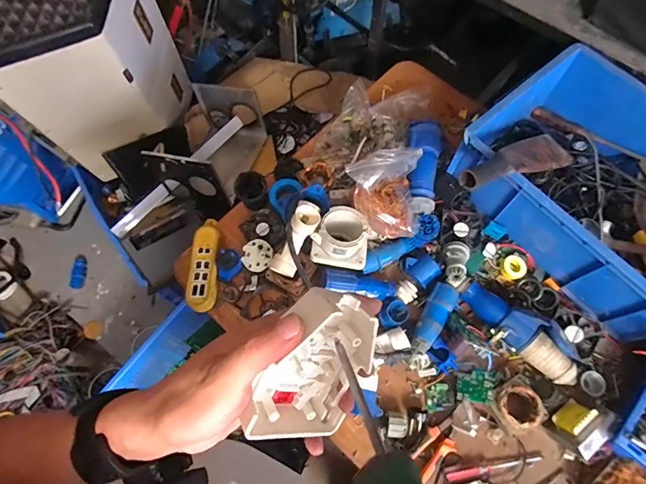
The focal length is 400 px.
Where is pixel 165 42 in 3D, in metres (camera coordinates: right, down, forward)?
(-0.468, -0.594, 1.183)

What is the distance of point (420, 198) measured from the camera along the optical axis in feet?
2.652

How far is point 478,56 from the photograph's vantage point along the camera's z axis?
1.685 m

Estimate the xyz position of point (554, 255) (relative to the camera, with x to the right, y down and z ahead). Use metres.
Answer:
(0.473, 0.028, 0.813)

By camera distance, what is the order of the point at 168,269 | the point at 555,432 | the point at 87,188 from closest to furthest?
the point at 555,432, the point at 168,269, the point at 87,188

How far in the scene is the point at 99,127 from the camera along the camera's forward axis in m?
1.114

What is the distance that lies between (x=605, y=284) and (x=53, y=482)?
2.655 ft

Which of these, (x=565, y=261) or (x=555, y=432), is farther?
(x=565, y=261)

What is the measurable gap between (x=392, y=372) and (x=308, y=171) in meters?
0.452

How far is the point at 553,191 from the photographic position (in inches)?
32.48

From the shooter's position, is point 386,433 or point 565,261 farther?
point 565,261

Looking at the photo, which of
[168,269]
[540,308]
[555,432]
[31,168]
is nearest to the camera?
[555,432]

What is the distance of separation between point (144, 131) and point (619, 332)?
4.252ft

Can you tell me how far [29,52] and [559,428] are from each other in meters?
1.248

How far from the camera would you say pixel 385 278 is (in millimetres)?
823

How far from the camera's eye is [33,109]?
948 mm

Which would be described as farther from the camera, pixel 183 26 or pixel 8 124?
pixel 183 26

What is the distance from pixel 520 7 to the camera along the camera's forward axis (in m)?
0.895

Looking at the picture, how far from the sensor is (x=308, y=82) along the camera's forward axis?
1362 mm

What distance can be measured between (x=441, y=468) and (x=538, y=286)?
391 mm

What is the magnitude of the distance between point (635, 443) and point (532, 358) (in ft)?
0.611

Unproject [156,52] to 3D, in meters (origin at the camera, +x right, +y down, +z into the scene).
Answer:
(-0.475, -0.540, 1.134)

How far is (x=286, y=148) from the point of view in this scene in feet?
4.235
